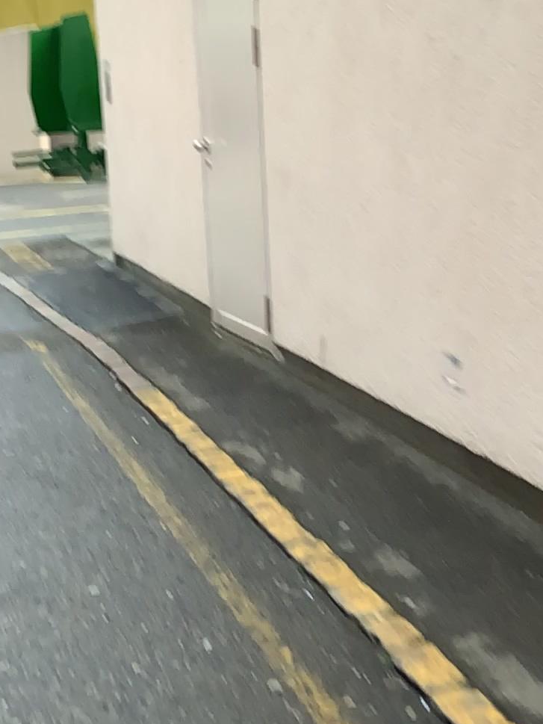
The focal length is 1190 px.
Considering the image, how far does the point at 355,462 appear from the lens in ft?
15.0

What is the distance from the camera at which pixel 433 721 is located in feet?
9.04

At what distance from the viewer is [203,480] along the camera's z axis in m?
4.44

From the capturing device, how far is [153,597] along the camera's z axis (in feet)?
11.2

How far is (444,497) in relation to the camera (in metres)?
4.14

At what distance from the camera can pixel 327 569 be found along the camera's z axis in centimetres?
356

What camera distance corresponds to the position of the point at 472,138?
3833 millimetres

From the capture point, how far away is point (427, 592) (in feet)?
11.0

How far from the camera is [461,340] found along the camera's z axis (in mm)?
4088
